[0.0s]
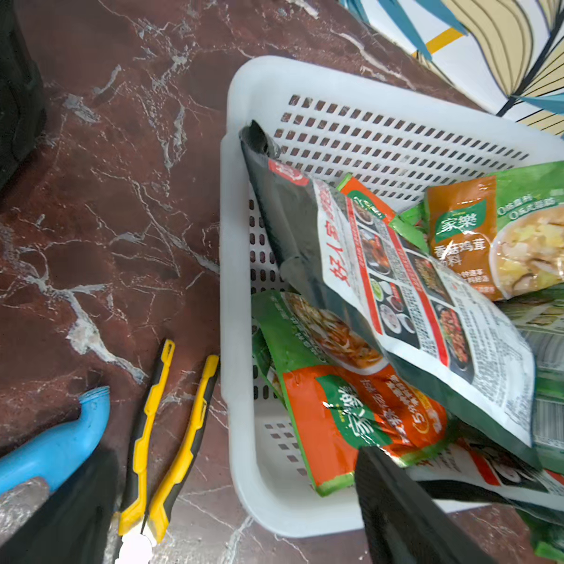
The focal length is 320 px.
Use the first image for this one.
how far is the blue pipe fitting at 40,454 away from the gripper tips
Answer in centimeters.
approximately 16.9 cm
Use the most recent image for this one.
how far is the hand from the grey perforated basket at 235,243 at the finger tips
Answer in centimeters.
approximately 10.7 cm
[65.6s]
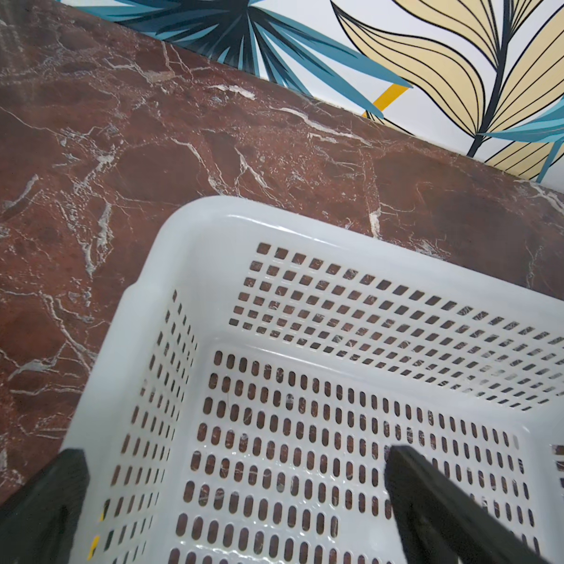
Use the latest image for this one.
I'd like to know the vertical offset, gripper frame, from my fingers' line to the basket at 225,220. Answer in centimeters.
up by 4.1 cm
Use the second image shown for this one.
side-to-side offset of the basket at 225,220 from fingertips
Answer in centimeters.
left by 0.5 cm
